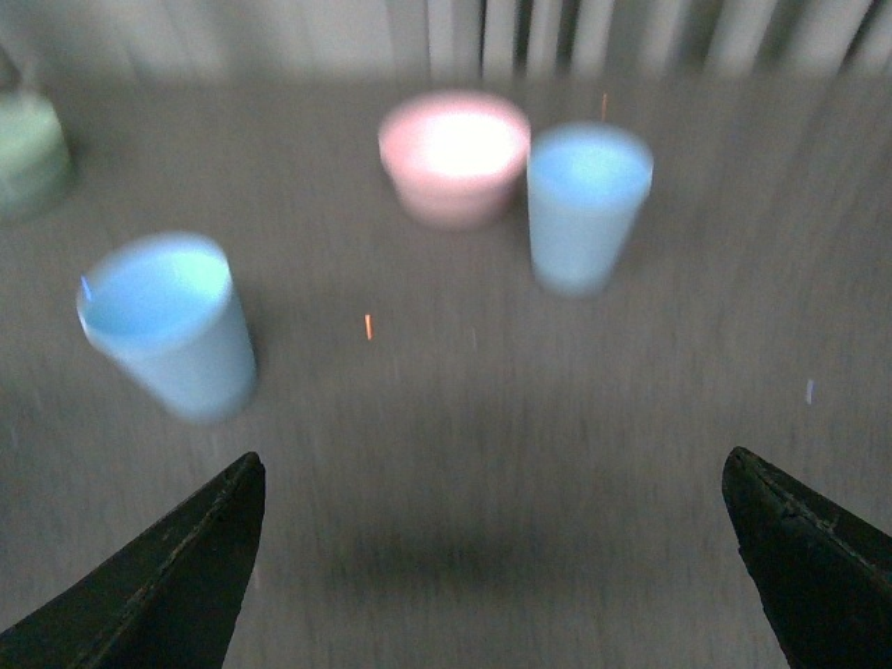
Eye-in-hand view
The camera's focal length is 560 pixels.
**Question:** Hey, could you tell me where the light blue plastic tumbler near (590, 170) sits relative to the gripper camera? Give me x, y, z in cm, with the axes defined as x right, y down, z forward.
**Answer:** (9.8, -11.6, 37.8)

